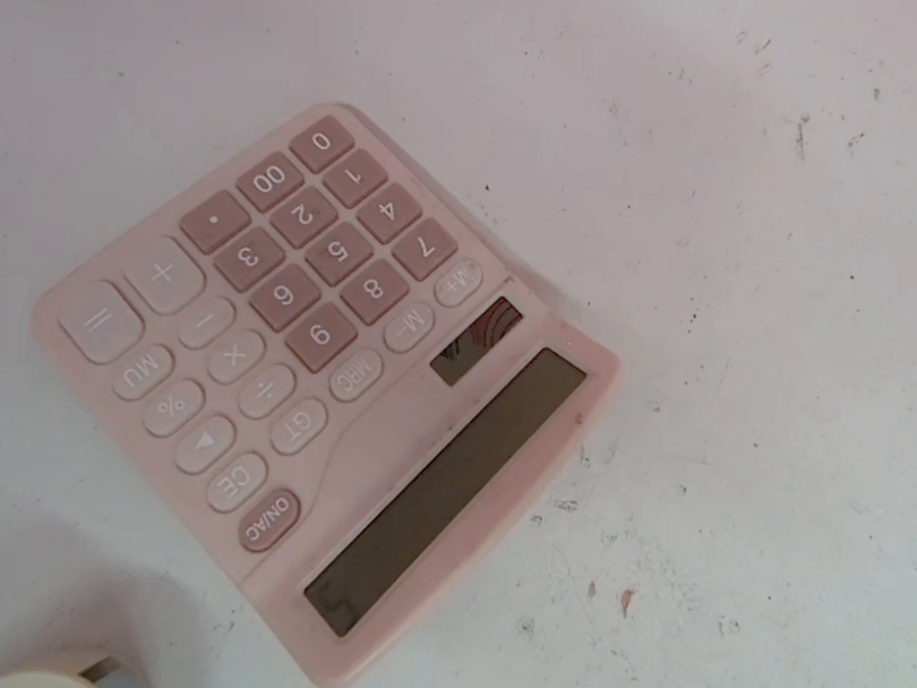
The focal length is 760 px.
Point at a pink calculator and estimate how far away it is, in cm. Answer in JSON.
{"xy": [343, 388], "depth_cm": 22.7}
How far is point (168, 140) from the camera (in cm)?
26.3
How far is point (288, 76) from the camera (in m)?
0.282
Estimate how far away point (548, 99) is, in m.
0.309
